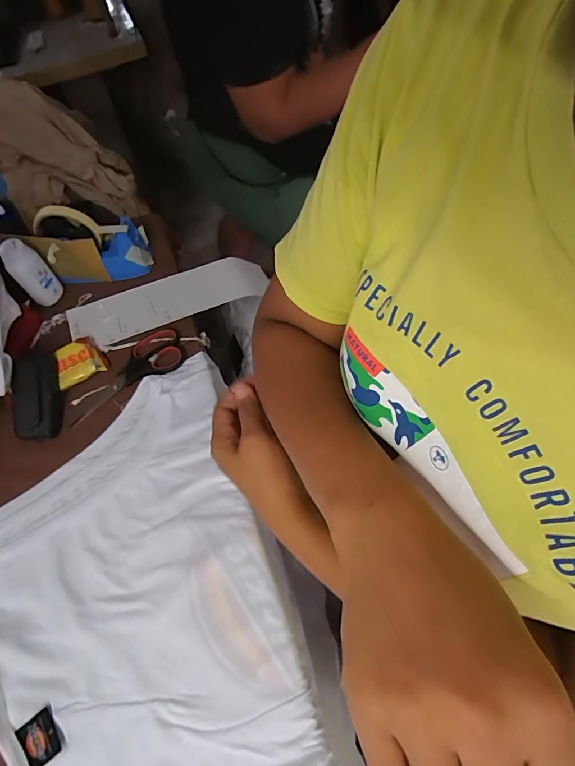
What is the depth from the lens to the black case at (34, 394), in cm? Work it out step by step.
Edges: (34, 349), (42, 440)
True size across the line of sight: about 11.5 cm
Apparent size = sqrt((42 - 34)^2 + (440 - 349)^2) = 91 px
Focal length: about 410 px
Distance from the camera = focal length * true size / apparent size = 410 * 11.5 / 91 = 51.8 cm
